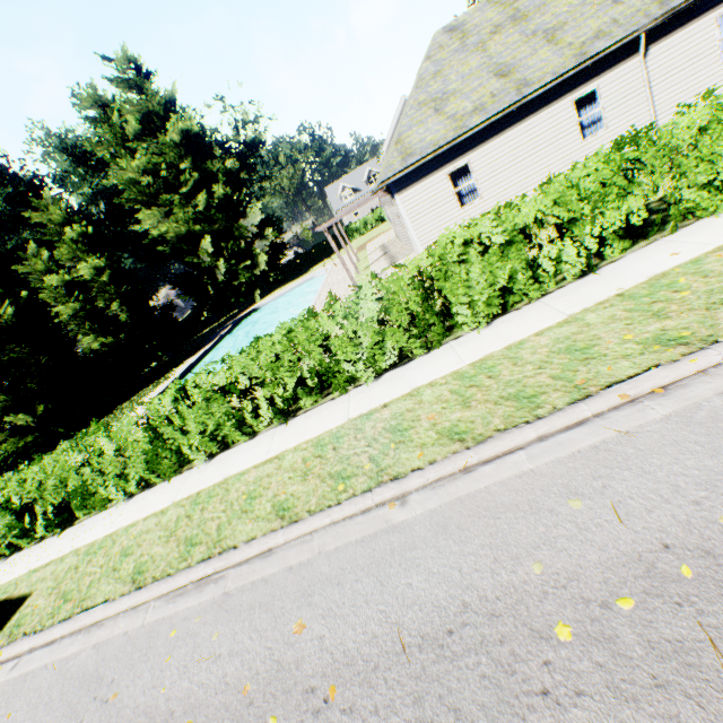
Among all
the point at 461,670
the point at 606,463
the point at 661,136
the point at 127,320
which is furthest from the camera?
the point at 127,320

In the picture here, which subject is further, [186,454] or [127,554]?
[186,454]

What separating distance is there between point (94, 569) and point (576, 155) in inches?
752

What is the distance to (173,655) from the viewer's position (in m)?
4.06

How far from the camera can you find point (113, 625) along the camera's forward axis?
5051 mm

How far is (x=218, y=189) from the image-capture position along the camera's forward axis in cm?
3606

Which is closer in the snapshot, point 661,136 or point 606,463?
point 606,463

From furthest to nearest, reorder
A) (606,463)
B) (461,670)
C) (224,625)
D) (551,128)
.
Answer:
(551,128), (224,625), (606,463), (461,670)

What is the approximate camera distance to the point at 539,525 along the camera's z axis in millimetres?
3238

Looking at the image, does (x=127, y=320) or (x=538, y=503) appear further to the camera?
(x=127, y=320)

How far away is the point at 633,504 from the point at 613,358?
203cm

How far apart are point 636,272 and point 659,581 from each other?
5.02 m

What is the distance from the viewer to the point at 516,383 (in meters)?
4.93

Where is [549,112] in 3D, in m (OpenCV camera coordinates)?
(6.99, -9.26, 13.44)

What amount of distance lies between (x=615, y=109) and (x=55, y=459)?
67.6ft

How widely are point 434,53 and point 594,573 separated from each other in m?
20.2

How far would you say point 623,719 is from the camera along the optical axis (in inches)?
80.9

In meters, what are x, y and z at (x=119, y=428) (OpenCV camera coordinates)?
(-5.19, 1.44, 7.75)

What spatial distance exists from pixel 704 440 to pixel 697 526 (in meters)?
0.91

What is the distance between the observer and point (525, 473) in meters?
3.78

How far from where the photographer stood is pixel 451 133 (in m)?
13.7

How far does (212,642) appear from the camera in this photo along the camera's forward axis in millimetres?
3949

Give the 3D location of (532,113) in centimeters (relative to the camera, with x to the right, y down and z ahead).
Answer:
(637, -922, 1345)
